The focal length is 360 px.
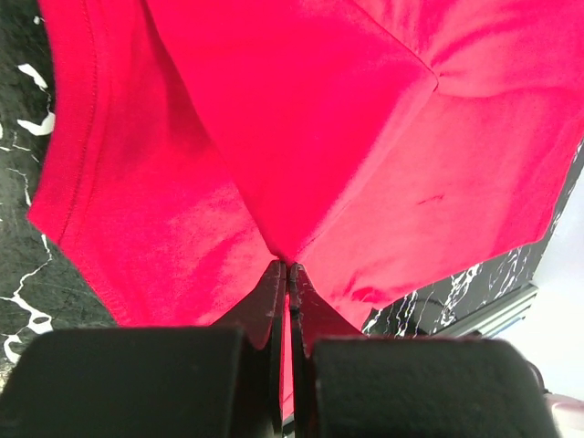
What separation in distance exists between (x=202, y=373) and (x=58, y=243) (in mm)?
180

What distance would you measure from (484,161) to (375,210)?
6.32 inches

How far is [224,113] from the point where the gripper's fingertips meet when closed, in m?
0.080

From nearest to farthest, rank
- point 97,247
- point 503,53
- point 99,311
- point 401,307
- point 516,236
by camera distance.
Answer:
point 97,247 → point 99,311 → point 503,53 → point 401,307 → point 516,236

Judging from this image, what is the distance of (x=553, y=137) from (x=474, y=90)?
21.8 centimetres

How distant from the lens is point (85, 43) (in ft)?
0.497

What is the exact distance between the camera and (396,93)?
168 millimetres

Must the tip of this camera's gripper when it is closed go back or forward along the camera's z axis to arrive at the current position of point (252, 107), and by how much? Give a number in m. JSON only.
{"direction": "forward", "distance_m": 0.019}

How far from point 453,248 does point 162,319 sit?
13.46 inches

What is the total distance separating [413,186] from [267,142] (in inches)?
8.29

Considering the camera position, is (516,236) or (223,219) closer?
(223,219)

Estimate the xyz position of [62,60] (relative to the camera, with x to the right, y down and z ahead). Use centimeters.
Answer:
(-9.8, -6.9, 14.9)

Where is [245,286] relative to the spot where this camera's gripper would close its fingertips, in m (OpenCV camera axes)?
(-0.034, 0.028, 0.112)

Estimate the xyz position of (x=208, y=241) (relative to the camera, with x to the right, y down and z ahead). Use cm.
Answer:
(-5.4, 1.2, 22.8)

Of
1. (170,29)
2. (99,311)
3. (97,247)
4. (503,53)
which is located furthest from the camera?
(503,53)

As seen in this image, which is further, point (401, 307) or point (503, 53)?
point (401, 307)

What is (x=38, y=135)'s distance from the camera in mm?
159

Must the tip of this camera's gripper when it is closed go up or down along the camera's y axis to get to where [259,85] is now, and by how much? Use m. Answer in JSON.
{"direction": "up", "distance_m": 0.086}

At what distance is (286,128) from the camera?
0.161 meters

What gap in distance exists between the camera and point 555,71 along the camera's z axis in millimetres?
384

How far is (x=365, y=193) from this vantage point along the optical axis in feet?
0.976

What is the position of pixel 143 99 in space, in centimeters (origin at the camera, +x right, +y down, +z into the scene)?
(-7.3, -6.1, 17.3)

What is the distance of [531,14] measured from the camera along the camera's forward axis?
12.49 inches

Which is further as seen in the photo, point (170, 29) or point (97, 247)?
point (97, 247)

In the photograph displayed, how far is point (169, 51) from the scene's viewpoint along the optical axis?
168mm

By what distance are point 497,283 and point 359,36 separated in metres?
0.525

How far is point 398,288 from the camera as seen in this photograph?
1.297 feet
